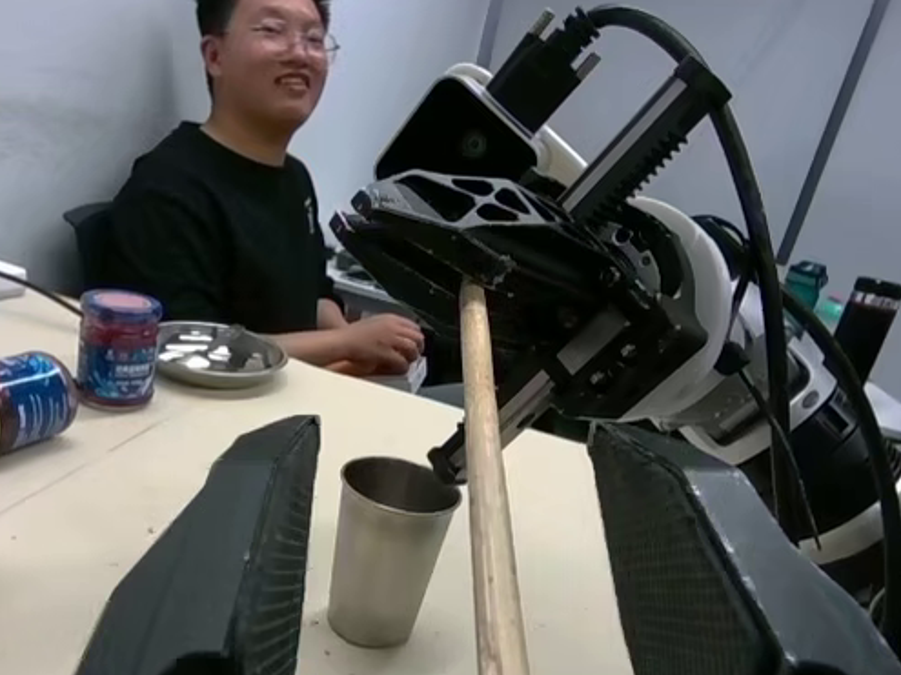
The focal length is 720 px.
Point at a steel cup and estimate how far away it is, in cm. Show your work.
Position in the image: (386, 544)
Edge pixels: (349, 641), (409, 462)
Apparent span = √((409 - 349)² + (641 - 462)²) = 189 px
Actual span ≈ 9.7 cm
Distance from the camera = focal length · actual span / apparent span = 720 · 9.7 / 189 = 37.0 cm
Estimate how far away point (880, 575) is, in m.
0.286
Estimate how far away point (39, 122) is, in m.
0.845
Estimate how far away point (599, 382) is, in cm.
19.6
